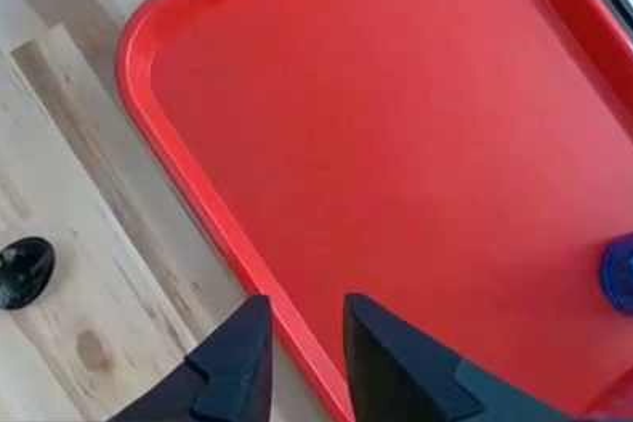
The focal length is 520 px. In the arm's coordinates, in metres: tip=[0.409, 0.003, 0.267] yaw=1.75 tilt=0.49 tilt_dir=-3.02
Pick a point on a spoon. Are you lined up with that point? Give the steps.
Spoon: at (20, 271)
Going straight down, the gripper lands at: (265, 301)
Error right in the image ≈ -0.168 m
Error up in the image ≈ 0.019 m
Image right, in the arm's axes = (cos(yaw), sin(yaw)) = (cos(1.75), sin(1.75)) = (-0.178, 0.984)
Image up, in the arm's axes = (-sin(yaw), cos(yaw)) = (-0.984, -0.178)
Move = error right × image right + error up × image up = -0.168 × (-0.178, 0.984) + 0.019 × (-0.984, -0.178) = (0.011, -0.169) m
New position = tip + move = (0.409, 0.003) + (0.011, -0.169) = (0.420, -0.166) m
Distance to move = √(0.011² + (-0.169)²) = 0.169 m
Lined up (within 0.02 m)? 0.169 ≥ 0.02, so no
